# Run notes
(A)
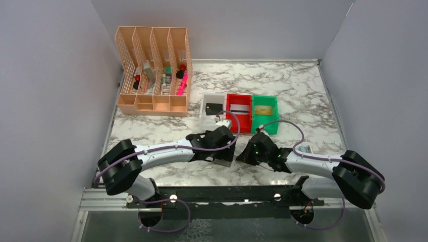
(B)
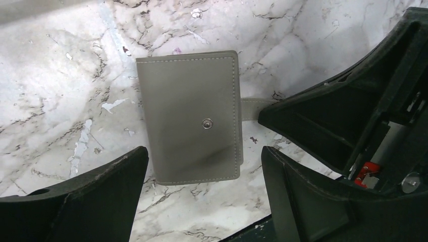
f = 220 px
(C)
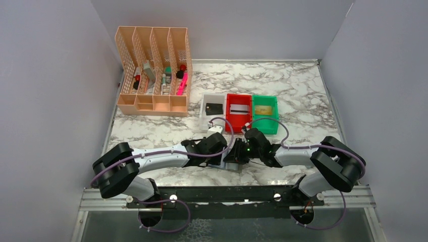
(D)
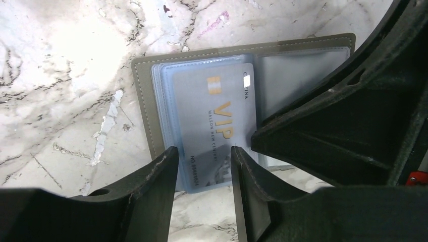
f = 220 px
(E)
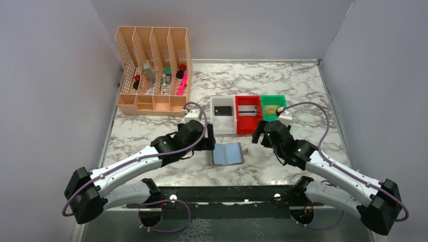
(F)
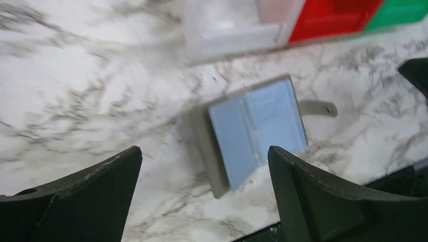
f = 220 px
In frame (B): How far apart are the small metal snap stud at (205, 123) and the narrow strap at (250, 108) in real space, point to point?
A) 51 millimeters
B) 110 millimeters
A
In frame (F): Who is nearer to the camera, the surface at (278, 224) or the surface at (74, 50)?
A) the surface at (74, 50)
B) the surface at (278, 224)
A
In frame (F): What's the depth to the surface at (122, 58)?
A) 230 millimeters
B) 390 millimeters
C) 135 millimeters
A
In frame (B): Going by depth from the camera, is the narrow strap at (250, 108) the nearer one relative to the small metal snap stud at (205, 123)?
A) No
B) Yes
A
